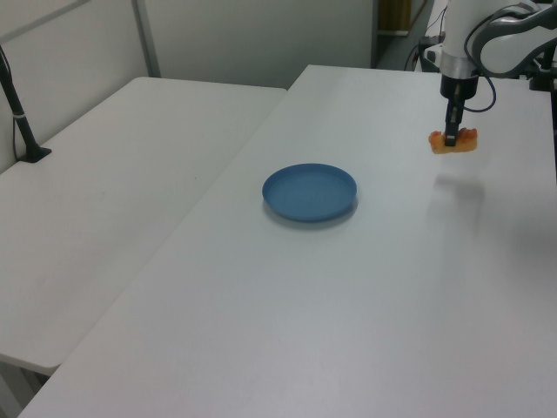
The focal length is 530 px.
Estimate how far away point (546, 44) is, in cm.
89.3
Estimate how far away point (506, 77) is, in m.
0.965
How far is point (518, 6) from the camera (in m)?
0.970
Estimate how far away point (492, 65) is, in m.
0.941
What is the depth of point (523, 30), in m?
0.895
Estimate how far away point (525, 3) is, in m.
0.980
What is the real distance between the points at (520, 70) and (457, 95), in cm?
18.0
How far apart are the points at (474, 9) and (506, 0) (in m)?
0.056
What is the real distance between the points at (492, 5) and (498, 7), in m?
0.012
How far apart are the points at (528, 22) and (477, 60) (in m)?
0.103
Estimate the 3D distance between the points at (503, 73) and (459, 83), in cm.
17.4
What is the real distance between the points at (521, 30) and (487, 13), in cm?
11.8
